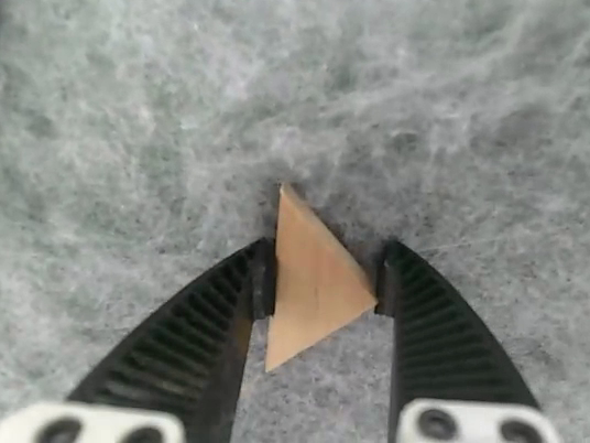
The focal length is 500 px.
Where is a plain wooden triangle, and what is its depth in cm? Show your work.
Position in the image: (308, 283)
Edge pixels: (276, 277), (371, 285)
Size in pixels = √((371 − 276)² + (285 − 277)²) = 95 px
Actual size ≈ 2.2 cm
Depth = focal length × actual size / size in pixels = 500 × 2.2 / 95 = 11.6 cm
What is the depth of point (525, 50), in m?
0.101
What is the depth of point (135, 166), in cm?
11.1
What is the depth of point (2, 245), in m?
0.118
